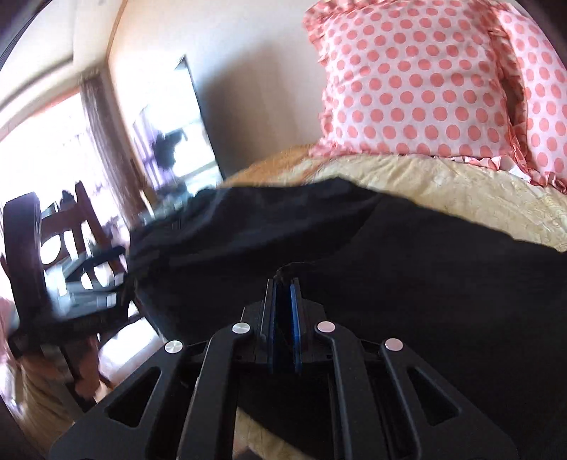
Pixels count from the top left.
the spot at pixel (114, 214) depth (centimeters): 265
point-to-point distance the spot at pixel (441, 305)–the spot at pixel (170, 249) (centimeters): 27
d(the spot at pixel (177, 110), the spot at pixel (389, 260)) (centimeters): 102
